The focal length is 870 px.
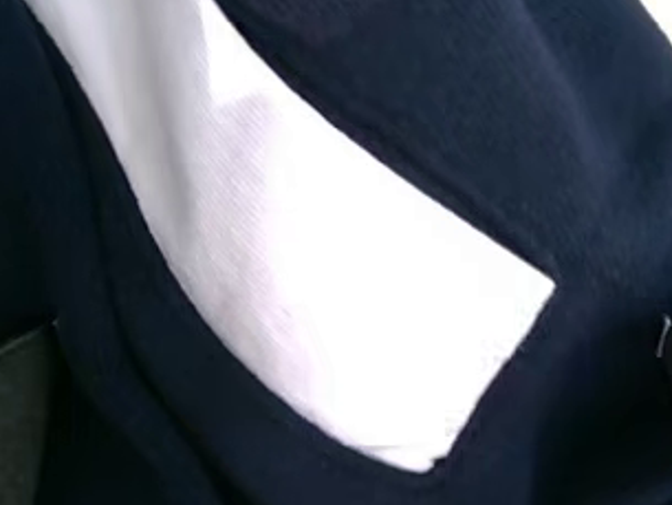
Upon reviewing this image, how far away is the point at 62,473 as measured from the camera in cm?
8.7

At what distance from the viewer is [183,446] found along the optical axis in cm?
8.5

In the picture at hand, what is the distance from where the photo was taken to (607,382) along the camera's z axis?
0.321 feet

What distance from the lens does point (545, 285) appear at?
0.310 ft

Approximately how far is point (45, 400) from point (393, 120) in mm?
45

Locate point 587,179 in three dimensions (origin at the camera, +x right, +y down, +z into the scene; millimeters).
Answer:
(27, -8, 96)

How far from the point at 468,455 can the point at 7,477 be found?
1.83 inches

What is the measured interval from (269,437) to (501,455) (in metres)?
0.026

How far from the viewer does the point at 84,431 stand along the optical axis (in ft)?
0.286

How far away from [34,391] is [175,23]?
0.129 ft

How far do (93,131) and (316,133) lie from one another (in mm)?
22

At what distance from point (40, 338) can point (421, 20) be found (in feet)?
0.162

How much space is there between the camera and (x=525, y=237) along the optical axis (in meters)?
0.093

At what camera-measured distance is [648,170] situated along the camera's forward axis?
0.100m

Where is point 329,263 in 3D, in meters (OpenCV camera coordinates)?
(-0.001, 0.001, 0.087)

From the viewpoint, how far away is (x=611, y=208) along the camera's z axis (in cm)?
9.7

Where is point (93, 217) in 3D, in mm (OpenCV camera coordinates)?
(-24, -4, 86)

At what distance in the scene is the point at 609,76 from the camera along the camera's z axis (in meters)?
0.099
